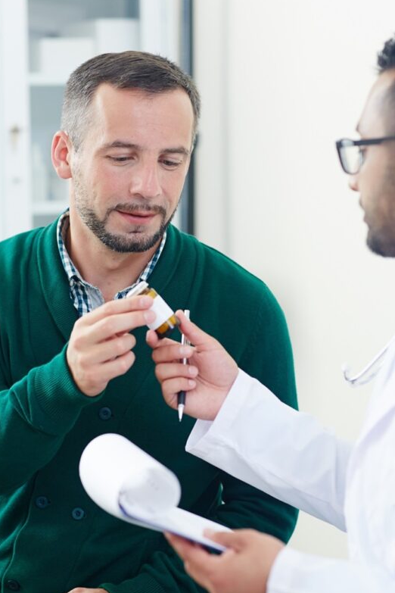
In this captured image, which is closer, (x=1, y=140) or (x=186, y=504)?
(x=186, y=504)

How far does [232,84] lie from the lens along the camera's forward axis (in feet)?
10.7

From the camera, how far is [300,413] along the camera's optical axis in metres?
1.41

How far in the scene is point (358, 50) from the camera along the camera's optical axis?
2538 millimetres

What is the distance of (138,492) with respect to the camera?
1.12 meters

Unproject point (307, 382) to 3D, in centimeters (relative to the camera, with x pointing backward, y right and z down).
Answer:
(-281, 31, 24)

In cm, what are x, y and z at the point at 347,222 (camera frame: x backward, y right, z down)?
(-259, 39, -19)

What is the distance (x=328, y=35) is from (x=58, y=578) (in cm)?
170

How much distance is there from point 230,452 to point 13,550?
1.36ft

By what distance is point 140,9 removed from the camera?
11.1 ft

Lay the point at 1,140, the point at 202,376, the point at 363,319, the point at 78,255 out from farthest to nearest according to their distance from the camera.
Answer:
the point at 1,140 → the point at 363,319 → the point at 78,255 → the point at 202,376

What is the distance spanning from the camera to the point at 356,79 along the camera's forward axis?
2.54 metres

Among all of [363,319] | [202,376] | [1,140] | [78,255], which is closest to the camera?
[202,376]

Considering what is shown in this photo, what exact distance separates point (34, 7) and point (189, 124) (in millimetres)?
1867

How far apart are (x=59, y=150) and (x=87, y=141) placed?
0.13 metres

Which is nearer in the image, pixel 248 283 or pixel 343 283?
pixel 248 283

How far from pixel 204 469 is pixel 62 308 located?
1.15 feet

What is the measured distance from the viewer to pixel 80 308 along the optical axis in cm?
166

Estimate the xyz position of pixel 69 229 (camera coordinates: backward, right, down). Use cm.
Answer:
(-176, -23, -12)

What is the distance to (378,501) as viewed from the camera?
1.10 meters

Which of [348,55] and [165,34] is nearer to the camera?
[348,55]

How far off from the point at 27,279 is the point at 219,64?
1.86 m

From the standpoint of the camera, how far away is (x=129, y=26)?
338 cm
